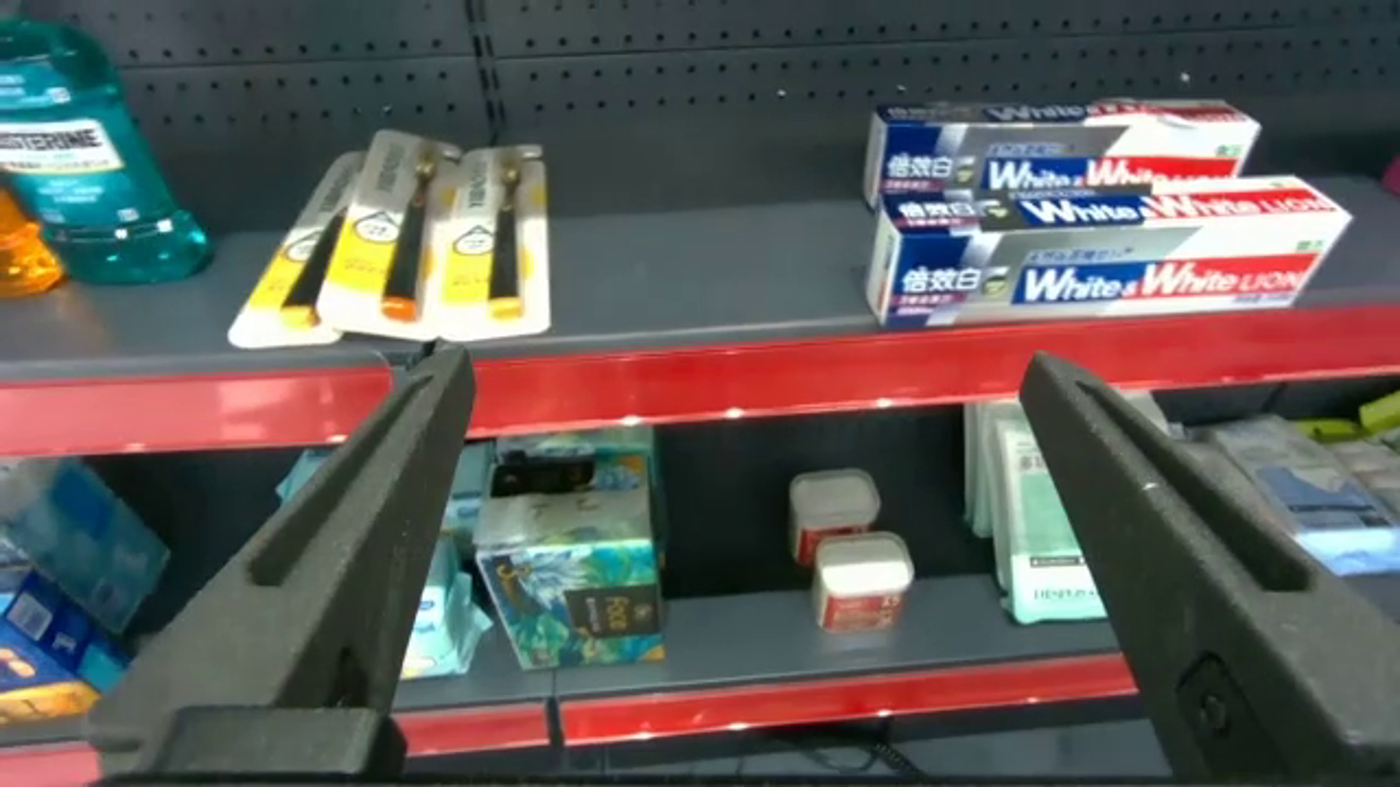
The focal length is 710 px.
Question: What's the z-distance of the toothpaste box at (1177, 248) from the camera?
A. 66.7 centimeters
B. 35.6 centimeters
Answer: B. 35.6 centimeters

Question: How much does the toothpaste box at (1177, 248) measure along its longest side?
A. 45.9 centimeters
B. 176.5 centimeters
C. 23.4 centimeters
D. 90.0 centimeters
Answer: C. 23.4 centimeters

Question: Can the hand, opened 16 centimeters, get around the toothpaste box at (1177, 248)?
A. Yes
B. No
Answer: A. Yes

